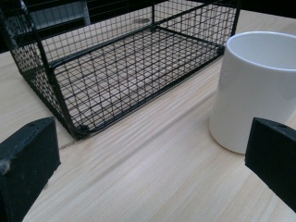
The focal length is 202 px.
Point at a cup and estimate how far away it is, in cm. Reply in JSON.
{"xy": [265, 88], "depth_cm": 14.8}
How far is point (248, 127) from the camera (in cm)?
17.7
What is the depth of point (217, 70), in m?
0.33
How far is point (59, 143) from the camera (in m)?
0.23
